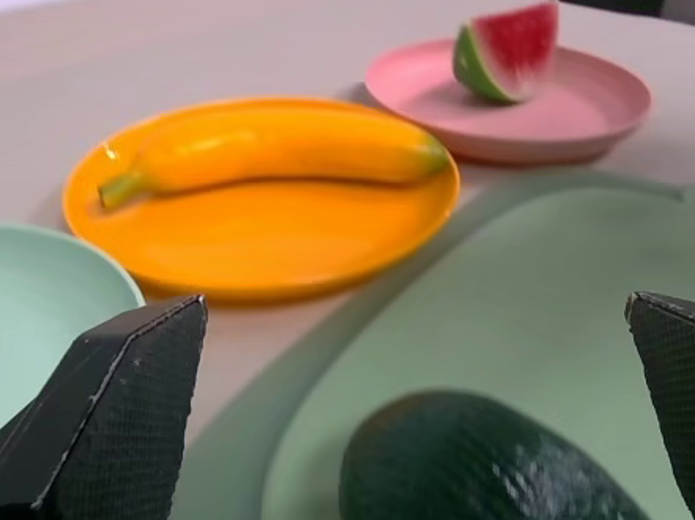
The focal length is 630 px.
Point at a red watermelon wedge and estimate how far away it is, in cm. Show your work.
Pixel: (505, 52)
Endpoints: (500, 14), (522, 101)
Apparent span = √((522 - 500)² + (101 - 14)²) = 90 px
Actual span ≈ 6.0 cm
Depth = focal length × actual span / apparent span = 630 × 6.0 / 90 = 42.0 cm
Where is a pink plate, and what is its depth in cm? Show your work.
Pixel: (594, 101)
Endpoints: (373, 95), (646, 113)
Apparent span = √((646 - 373)² + (113 - 95)²) = 274 px
Actual span ≈ 17.4 cm
Depth = focal length × actual span / apparent span = 630 × 17.4 / 274 = 40.0 cm
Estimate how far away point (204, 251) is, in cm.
28.0
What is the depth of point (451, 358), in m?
0.225
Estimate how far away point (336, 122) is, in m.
0.335
